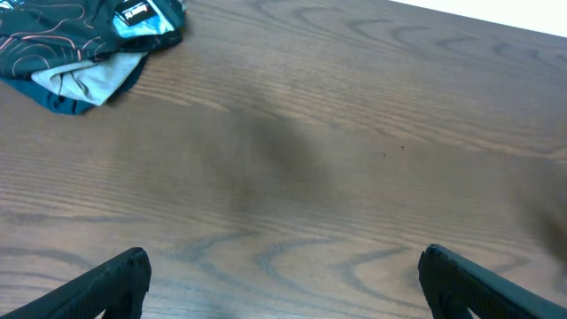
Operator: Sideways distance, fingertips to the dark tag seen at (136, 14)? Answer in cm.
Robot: Left: 20.5 cm.
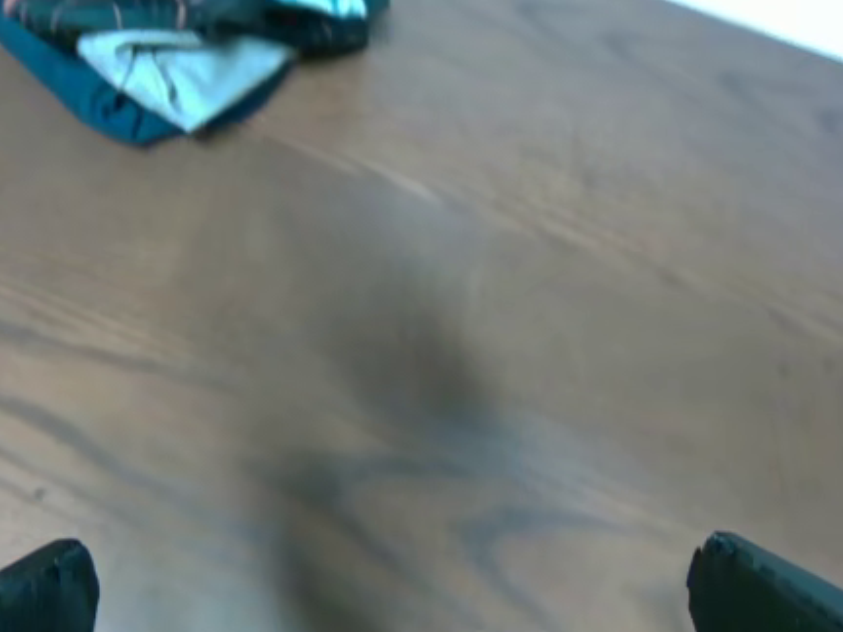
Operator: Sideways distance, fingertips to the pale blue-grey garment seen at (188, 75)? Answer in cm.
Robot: Left: 12.9 cm.
